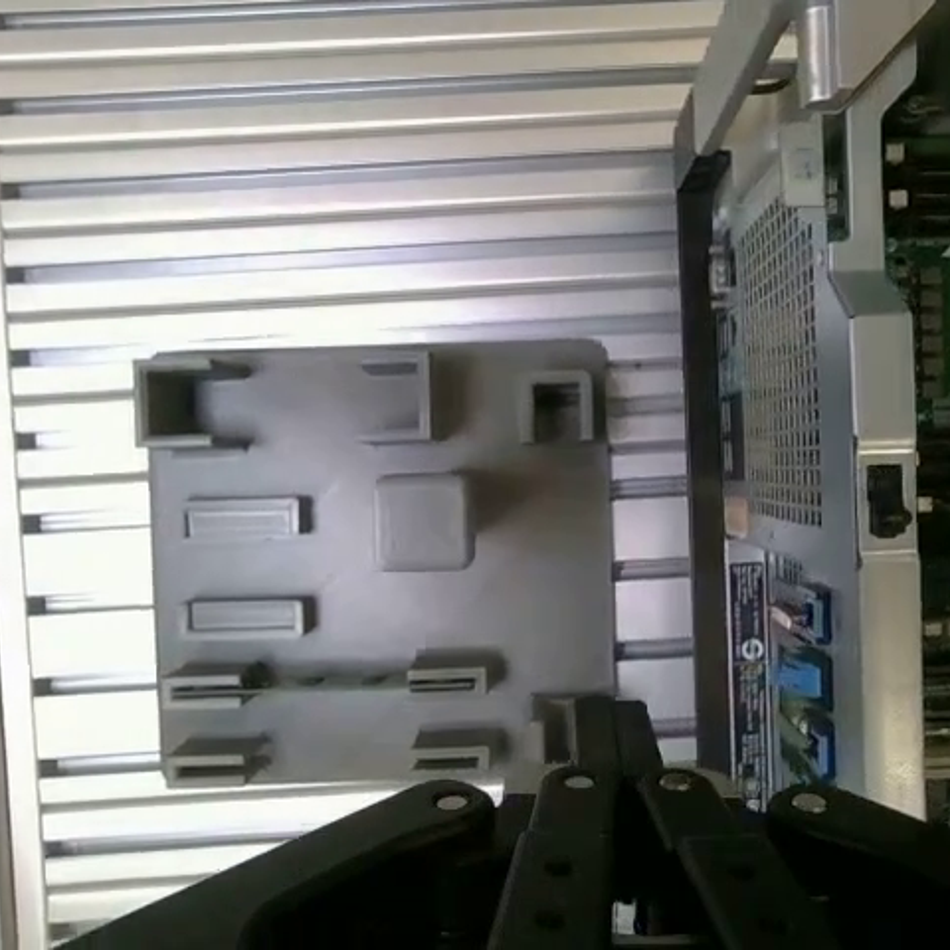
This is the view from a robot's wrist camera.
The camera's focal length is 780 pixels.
(1) More than 9 cm wide: is that true of the grey fixture plate?
Solution: yes
(2) Can you tell how far the grey fixture plate is from the camera?
Solution: 36.7 cm
